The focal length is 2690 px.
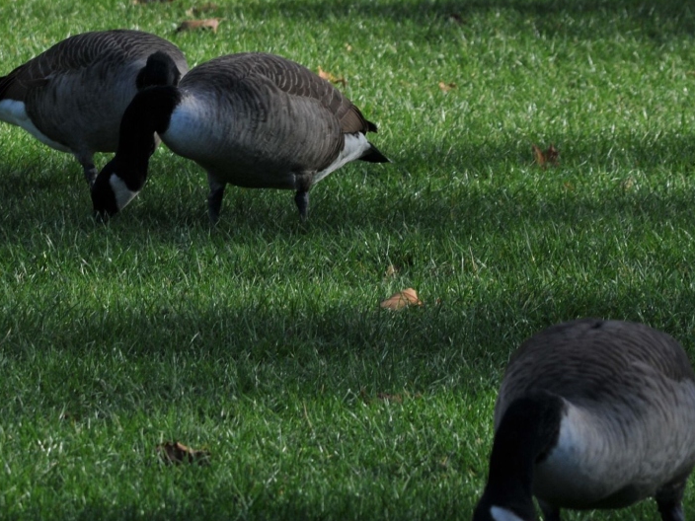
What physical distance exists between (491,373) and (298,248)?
9.85ft

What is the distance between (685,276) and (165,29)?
10.2m

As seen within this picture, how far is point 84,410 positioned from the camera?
1002cm

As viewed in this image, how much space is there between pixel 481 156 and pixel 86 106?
3008mm

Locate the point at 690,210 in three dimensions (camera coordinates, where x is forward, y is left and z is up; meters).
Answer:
(14.45, -1.85, 0.27)

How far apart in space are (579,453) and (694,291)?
552cm

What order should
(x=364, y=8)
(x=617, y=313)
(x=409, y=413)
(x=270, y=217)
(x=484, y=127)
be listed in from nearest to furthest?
(x=409, y=413) → (x=617, y=313) → (x=270, y=217) → (x=484, y=127) → (x=364, y=8)

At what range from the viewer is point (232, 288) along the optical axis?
12.4 metres

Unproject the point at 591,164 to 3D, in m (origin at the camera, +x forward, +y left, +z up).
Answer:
(16.27, -1.48, 0.58)

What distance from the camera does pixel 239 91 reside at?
1322 cm

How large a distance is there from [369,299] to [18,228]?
8.63ft

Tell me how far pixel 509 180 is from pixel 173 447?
6629 mm

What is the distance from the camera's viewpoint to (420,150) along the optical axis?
55.3 ft

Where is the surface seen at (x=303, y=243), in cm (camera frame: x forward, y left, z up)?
(1362, 22, 9)

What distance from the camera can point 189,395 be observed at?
33.6 feet

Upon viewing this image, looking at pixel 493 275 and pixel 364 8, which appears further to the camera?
pixel 364 8

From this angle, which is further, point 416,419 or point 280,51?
point 280,51

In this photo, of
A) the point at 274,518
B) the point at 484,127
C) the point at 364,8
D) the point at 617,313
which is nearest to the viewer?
the point at 274,518

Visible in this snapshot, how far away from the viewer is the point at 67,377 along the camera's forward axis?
34.4 ft

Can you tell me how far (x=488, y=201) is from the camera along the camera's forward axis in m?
14.9

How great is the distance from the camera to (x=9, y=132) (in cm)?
1766

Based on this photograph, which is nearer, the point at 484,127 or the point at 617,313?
the point at 617,313

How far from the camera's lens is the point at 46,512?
8.39m
